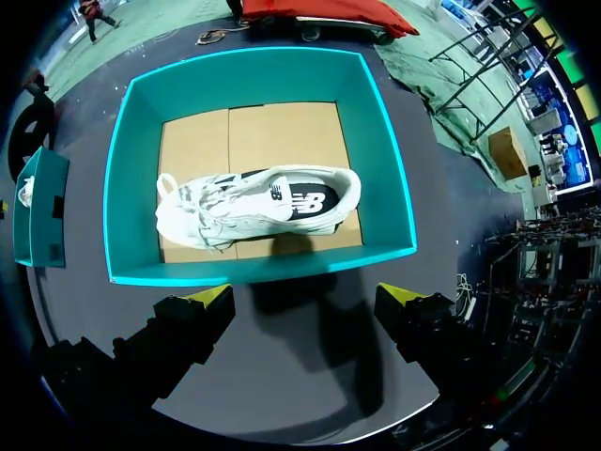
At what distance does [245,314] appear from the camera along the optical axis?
292 millimetres

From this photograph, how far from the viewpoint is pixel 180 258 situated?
281 mm

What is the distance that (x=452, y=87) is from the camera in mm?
1600

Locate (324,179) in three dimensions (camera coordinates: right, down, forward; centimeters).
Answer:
(2.6, -4.9, 26.3)

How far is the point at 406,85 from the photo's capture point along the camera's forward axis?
137.6 cm

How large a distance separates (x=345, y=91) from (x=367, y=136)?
0.114 meters

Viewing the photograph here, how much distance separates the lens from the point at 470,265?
131.8 cm

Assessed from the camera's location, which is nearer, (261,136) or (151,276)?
(151,276)

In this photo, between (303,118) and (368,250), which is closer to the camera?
(368,250)

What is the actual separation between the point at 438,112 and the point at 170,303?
7.006ft

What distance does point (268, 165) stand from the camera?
32.1 cm

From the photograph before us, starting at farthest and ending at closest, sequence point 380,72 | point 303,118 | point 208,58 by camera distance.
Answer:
point 380,72 → point 303,118 → point 208,58

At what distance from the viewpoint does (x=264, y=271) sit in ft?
0.625

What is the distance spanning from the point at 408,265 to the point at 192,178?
1.426 ft

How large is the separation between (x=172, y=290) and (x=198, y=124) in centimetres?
30.6

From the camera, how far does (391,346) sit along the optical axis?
32.7cm

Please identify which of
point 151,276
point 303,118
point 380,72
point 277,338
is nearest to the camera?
point 151,276

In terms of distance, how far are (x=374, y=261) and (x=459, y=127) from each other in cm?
217.7

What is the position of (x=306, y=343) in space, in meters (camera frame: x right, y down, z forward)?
(0.003, 0.225, 0.302)

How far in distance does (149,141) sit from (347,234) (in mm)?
387

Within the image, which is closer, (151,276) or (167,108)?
(151,276)

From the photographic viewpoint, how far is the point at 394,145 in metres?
0.213

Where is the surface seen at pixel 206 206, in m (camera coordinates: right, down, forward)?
(-0.121, -0.013, 0.223)
